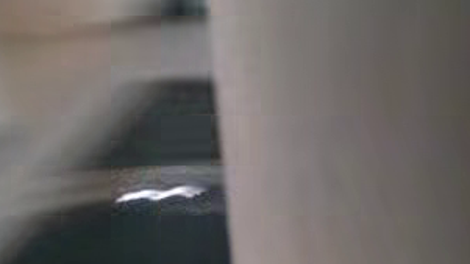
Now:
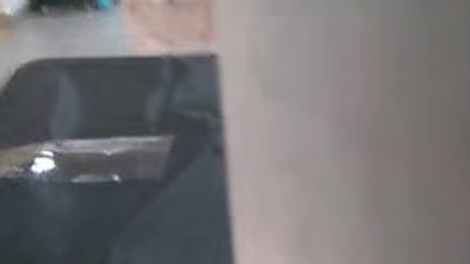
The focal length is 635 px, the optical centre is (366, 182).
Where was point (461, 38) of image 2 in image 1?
out of view
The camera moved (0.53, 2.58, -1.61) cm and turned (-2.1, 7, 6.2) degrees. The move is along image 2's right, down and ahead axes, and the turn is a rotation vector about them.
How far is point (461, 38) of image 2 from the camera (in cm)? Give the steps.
Same point in image 1: out of view, so can't triangulate
Estimated depth: about 4.2 cm
